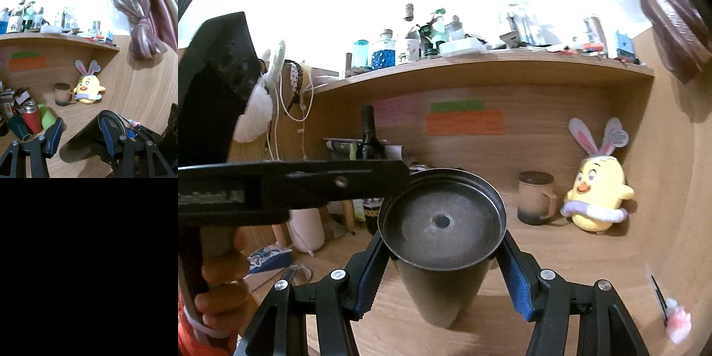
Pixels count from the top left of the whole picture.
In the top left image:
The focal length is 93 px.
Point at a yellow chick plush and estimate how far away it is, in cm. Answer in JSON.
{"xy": [89, 89], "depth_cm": 54.0}
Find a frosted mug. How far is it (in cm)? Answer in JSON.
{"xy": [62, 94], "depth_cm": 50.4}
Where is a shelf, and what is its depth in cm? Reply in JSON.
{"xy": [52, 38], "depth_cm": 24.6}
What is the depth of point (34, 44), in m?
0.370
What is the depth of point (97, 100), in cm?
66.0
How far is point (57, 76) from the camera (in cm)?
53.8
